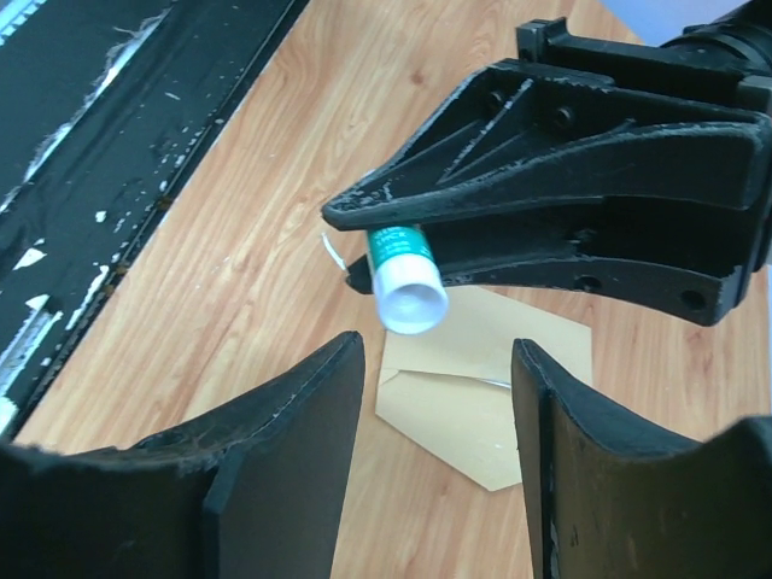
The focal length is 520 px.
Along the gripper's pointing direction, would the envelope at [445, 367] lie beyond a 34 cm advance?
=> no
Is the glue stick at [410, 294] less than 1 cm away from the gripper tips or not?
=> no
